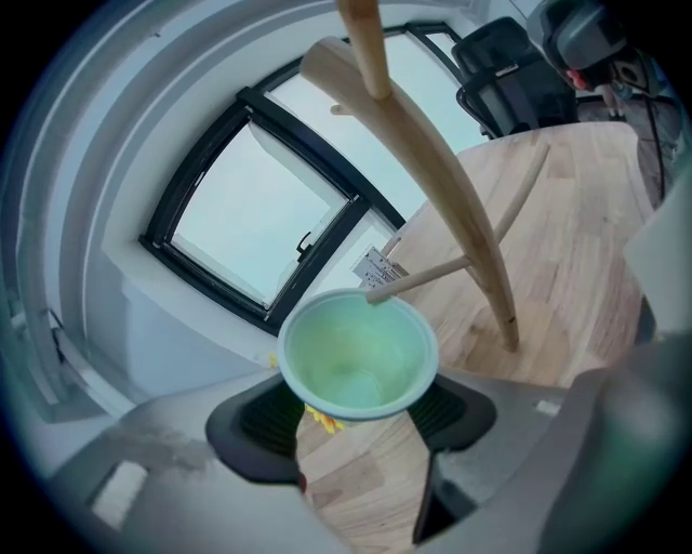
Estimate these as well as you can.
Prompt: Which is farther from the spot the photo was taken from, the surface at (261, 219) or the green cup at (356, 352)? Tell me briefly.
Response: The surface at (261, 219) is the more distant one.

Prompt: How do the surface at (383, 265) and the surface at (451, 281) compare, which is closer to the camera? Tell me briefly.
Response: The surface at (451, 281) is in front.

Prompt: how far is the surface at (322, 255) from the green cup at (356, 352) in real life
Tell me briefly.
Response: Best guess: 31.3 in.

